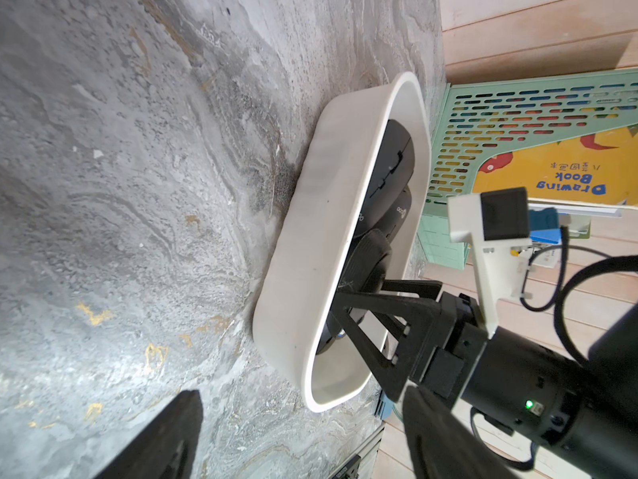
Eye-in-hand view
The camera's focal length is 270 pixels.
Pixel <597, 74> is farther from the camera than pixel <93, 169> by 13 in.
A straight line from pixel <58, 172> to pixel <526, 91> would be 24 in long.
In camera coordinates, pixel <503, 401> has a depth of 7 in.
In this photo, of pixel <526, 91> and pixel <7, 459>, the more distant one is pixel <526, 91>.
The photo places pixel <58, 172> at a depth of 4 in.
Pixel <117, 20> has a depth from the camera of 4 in.
